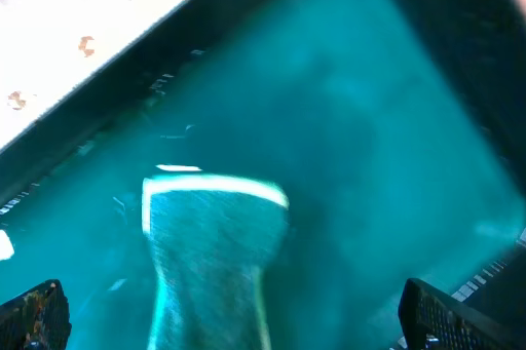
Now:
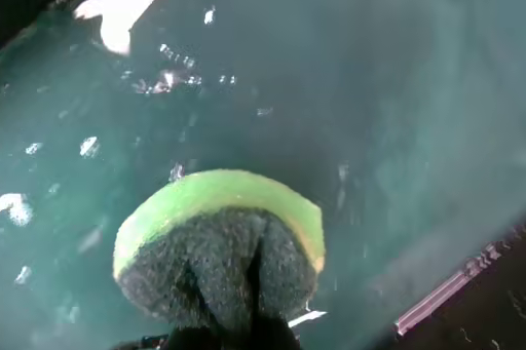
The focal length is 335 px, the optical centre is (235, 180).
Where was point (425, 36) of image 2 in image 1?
[371, 141]
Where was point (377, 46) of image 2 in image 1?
[333, 150]
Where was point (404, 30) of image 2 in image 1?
[354, 137]
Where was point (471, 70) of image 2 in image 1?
[410, 165]
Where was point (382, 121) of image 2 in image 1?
[341, 205]
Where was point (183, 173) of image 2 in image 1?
hidden
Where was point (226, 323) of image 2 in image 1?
on the gripper
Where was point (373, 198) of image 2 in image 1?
[337, 266]
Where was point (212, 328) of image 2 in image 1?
on the gripper
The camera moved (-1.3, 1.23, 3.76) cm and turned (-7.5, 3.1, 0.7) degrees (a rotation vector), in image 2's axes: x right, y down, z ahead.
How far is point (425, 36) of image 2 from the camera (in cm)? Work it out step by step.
Match in image 1: (371, 141)
Lens distortion: small
Corrected for the turn = (371, 141) rotated by (7.5, -3.1, -0.7) degrees = (353, 95)
Parallax in x = 353 - 425 = -72 px
Pixels from centre = 353 - 235 = 118 px
Depth = (focal length * move right - pixels from centre * move ahead) / parallax = (335 * (-1.3) - 118 * 3.76) / (-72) = (-435.5 - 443.68) / (-72) = -879.18 / (-72) = 12.2 cm
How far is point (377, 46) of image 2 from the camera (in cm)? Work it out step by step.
Match in image 1: (333, 150)
Lens distortion: small
Corrected for the turn = (333, 150) rotated by (7.5, -3.1, -0.7) degrees = (315, 105)
Parallax in x = 315 - 377 = -62 px
Pixels from centre = 315 - 235 = 80 px
Depth = (focal length * move right - pixels from centre * move ahead) / parallax = (335 * (-1.3) - 80 * 3.76) / (-62) = (-435.5 - 300.8) / (-62) = -736.3 / (-62) = 11.9 cm
